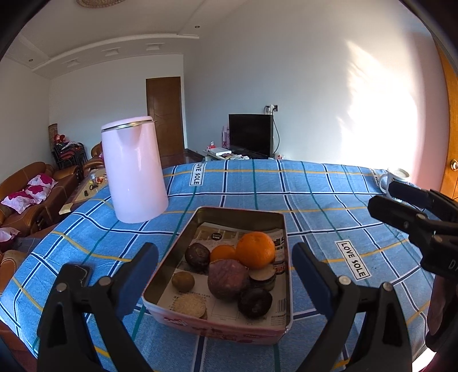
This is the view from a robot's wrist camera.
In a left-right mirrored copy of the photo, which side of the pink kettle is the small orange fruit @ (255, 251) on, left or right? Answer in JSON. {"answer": "left"}
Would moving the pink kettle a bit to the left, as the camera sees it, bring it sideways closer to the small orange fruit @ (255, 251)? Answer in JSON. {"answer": "no"}
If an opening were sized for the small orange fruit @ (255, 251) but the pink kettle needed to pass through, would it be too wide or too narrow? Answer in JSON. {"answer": "too narrow"}
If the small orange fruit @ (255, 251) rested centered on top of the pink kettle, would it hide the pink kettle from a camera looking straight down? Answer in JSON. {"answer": "no"}
